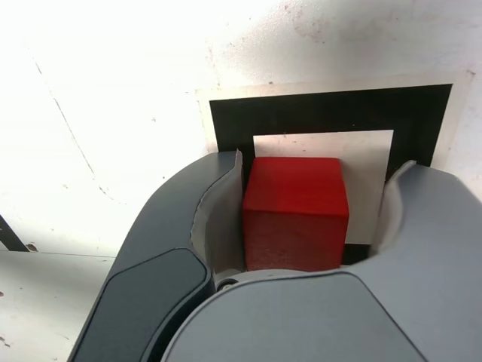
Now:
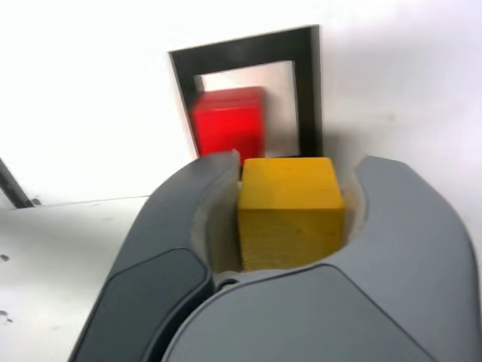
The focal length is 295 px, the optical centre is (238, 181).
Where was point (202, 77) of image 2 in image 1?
[255, 138]
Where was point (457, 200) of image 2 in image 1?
out of view
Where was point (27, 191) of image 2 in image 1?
[21, 237]
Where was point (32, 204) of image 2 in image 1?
[27, 249]
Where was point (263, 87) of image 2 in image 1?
[343, 162]
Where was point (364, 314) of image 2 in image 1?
on the gripper
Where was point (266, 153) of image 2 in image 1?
hidden
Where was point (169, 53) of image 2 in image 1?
[210, 102]
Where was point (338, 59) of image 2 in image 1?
[475, 137]
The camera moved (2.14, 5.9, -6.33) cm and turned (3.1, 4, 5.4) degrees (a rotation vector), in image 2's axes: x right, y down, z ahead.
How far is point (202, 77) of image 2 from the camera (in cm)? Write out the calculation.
Match in image 1: (255, 138)
Lens distortion: small
Without the rotation = (255, 138) rotated by (-3.1, -4, -5.4) degrees = (231, 154)
Shift in y = 154 - 77 = 77 px
Pixels from centre = 154 - 181 = -27 px
Depth = (focal length × move down - pixels from centre × move ahead) / shift = (295 × 5.9 - (-27) × (-6.33)) / 77 = (1740.5 - 170.91) / 77 = 1569.59 / 77 = 20.4 cm
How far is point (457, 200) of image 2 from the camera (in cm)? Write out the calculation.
Match in image 1: out of view, so can't triangulate
Depth by eye ≈ 24.1 cm
